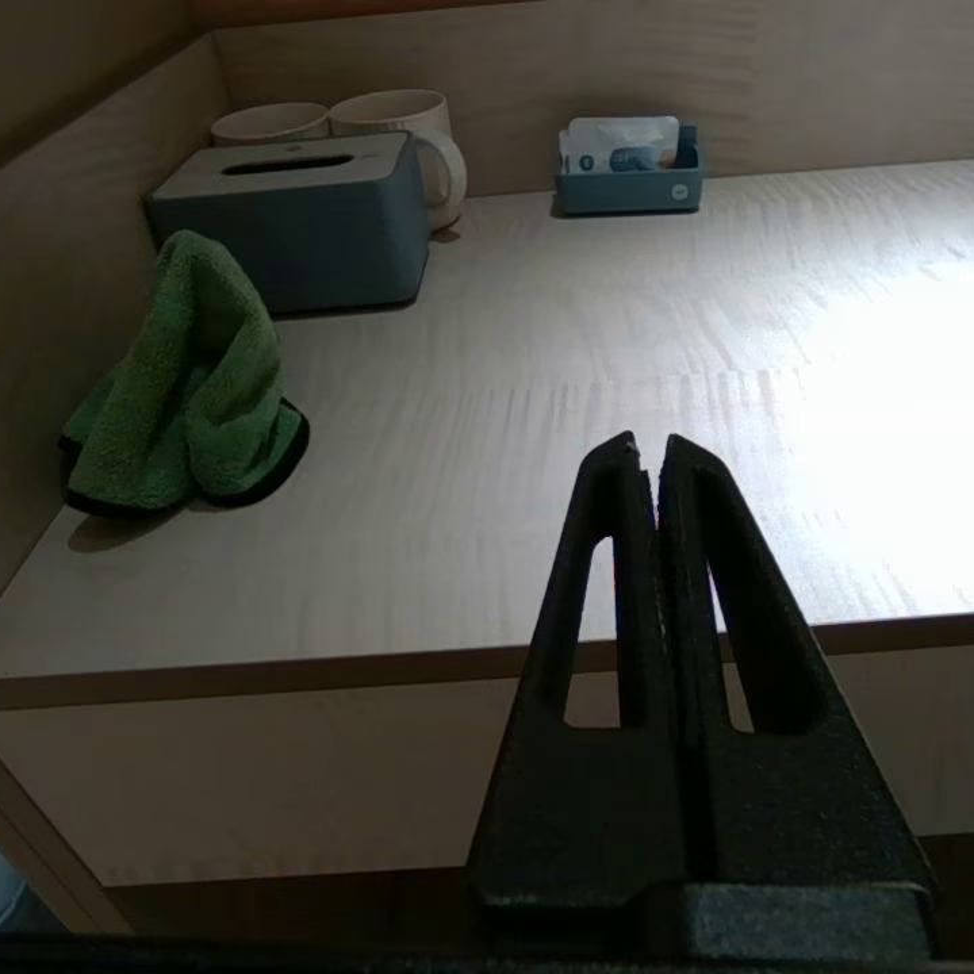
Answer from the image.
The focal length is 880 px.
Query: I'd like to know the width of the green fluffy cloth at (186, 428).
[A] 97 mm [B] 51 mm
Result: [A] 97 mm
Query: How far does the green fluffy cloth at (186, 428) sit from the tissue box at (313, 211)?
[A] 189 mm [B] 103 mm
Result: [A] 189 mm
Query: The tissue box at (313, 211) is how far from the camera?
[A] 553 mm [B] 384 mm
Result: [A] 553 mm
